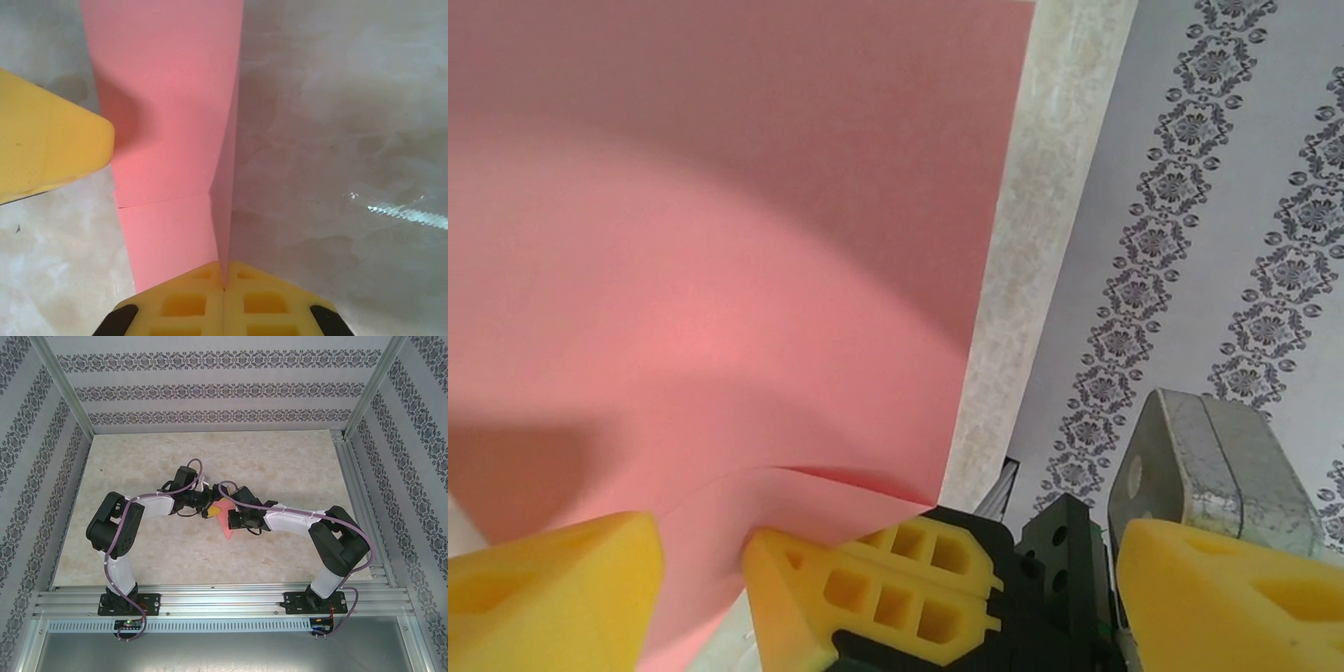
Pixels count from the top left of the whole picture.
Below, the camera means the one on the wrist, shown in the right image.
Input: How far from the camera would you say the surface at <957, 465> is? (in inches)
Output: ~17.2 inches.
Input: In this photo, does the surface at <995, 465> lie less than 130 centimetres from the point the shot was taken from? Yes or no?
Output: Yes.
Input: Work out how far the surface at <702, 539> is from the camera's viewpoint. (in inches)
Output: ~5.3 inches.
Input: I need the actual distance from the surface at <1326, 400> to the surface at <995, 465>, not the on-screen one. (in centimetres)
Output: ~34.5 centimetres.
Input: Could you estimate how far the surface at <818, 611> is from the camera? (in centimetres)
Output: ~11.3 centimetres.
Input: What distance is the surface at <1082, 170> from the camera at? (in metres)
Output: ~0.497 metres.
